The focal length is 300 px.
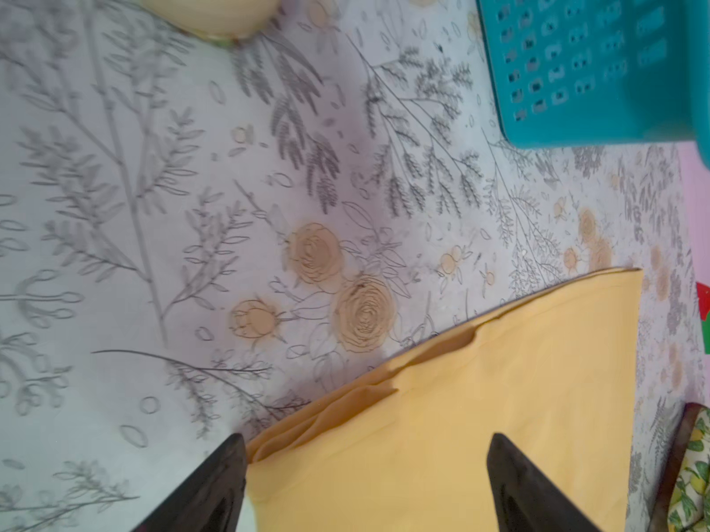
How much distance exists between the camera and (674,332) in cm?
38.6

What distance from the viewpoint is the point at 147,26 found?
116 mm

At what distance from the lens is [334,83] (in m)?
0.150

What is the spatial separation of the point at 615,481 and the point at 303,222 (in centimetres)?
43.8

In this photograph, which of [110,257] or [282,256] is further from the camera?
[282,256]

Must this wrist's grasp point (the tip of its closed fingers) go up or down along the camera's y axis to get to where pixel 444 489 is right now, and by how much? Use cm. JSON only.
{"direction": "down", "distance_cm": 8.4}

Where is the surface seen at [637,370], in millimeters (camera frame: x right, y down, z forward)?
(336, 116, 331)

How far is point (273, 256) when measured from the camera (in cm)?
13.7

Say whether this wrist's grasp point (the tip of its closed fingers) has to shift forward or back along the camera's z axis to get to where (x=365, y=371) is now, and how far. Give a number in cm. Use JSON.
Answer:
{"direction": "forward", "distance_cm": 6.9}

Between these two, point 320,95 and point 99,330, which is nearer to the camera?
point 99,330

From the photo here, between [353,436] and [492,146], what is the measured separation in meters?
0.193

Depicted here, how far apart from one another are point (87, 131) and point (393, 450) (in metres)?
0.193

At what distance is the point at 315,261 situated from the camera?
0.146 metres

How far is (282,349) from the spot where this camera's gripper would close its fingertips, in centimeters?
6.3

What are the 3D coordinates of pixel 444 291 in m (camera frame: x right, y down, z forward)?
(0.057, 0.016, 0.186)

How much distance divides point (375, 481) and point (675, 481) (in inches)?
19.40

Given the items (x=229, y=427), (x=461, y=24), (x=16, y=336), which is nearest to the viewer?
(x=16, y=336)

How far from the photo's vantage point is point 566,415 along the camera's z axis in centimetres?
25.8

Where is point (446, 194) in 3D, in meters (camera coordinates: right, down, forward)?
(0.058, -0.041, 0.185)

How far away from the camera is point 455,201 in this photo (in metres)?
0.189

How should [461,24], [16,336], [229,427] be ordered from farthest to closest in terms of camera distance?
[461,24] > [229,427] > [16,336]

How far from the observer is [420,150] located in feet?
0.573

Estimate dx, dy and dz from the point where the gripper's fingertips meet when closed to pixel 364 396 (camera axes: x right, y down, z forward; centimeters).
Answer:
(0.1, 1.0, 6.3)

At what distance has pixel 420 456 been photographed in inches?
7.03

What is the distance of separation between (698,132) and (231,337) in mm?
197

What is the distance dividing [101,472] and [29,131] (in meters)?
0.112

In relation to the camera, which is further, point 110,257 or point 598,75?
point 598,75
